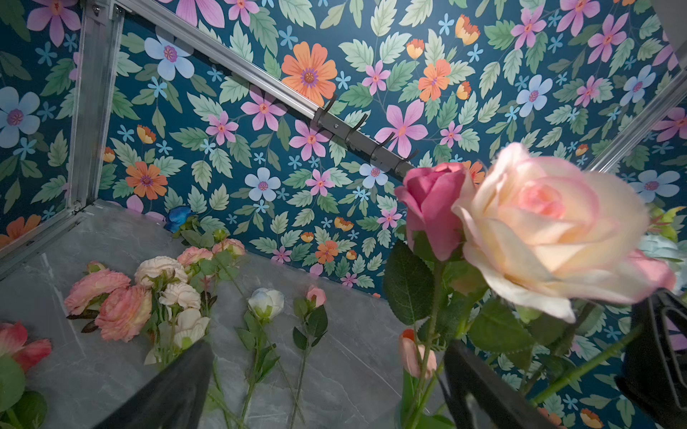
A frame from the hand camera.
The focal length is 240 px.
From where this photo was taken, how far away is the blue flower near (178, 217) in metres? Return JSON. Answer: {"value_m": 0.541}
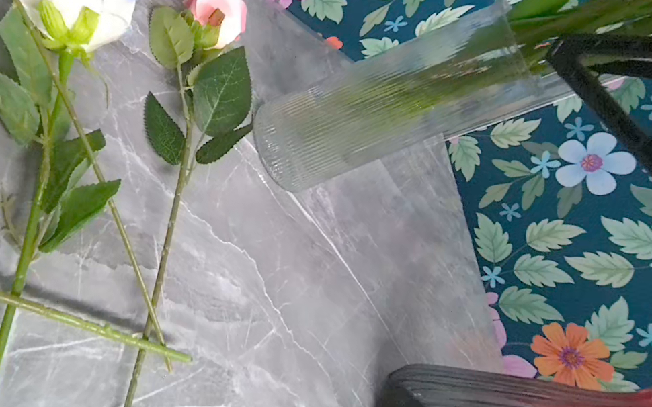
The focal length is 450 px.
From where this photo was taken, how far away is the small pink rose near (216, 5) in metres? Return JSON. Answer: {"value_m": 0.345}
